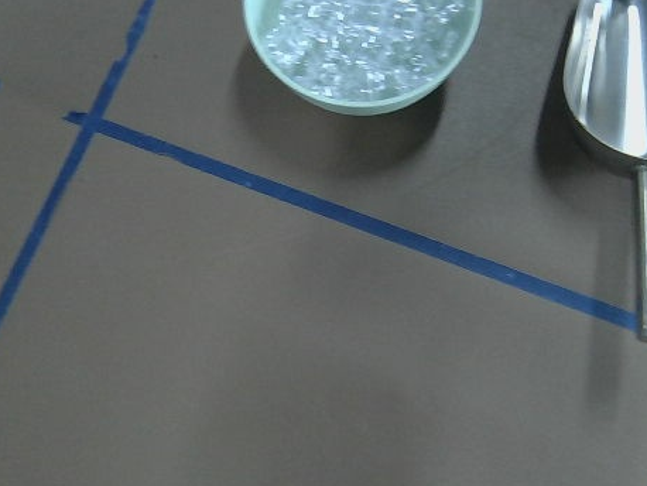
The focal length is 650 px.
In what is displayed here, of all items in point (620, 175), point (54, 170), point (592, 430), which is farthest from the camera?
point (54, 170)

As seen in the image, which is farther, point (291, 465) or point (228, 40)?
point (228, 40)

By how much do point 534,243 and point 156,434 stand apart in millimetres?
252

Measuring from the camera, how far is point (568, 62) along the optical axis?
1.235 feet

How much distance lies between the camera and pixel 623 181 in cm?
39.4

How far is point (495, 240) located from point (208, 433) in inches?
8.09

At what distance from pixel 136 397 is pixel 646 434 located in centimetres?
29.6

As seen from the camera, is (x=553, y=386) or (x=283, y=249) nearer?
(x=553, y=386)

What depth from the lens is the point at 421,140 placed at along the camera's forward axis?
0.41 m

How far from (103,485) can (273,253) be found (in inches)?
6.57

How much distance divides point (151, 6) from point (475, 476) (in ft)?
1.20

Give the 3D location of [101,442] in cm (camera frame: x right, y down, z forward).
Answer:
(-13.1, 11.8, 39.1)

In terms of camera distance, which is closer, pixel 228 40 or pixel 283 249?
pixel 283 249

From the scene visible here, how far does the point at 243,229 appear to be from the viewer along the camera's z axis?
40.9 cm

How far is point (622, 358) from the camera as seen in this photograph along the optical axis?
14.68 inches

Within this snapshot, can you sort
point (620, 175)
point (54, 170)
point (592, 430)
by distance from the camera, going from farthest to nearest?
point (54, 170) > point (620, 175) > point (592, 430)

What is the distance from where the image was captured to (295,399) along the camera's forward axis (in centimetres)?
38.5

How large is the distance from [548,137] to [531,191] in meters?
0.04

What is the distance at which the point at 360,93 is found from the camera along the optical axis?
38.8 cm

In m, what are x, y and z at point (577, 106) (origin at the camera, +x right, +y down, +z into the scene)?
(0.146, -0.079, 0.371)

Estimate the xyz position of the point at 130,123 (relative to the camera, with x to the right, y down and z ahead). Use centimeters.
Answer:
(-12.5, -7.8, 43.1)

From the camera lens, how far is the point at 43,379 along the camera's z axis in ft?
1.32

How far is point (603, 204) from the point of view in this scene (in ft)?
1.29
